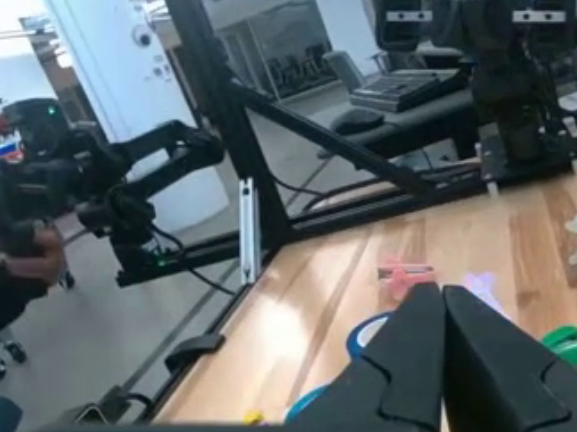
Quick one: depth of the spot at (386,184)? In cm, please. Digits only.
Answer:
88.5
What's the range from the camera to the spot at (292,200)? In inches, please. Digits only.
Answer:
37.7
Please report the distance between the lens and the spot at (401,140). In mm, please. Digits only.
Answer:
1038
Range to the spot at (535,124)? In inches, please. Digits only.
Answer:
27.2
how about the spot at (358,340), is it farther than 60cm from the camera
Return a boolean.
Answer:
false
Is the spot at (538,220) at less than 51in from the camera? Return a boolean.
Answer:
true
